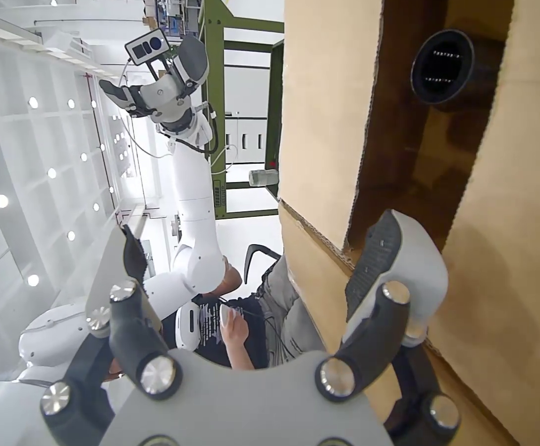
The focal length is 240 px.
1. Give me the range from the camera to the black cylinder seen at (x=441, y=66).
roughly 6.6 inches
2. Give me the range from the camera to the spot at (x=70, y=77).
roughly 201.3 inches
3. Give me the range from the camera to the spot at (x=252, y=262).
roughly 48.1 inches
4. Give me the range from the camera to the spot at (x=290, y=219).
roughly 9.9 inches
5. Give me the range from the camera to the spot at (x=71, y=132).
roughly 206.1 inches
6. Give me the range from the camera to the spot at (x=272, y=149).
roughly 45.9 inches
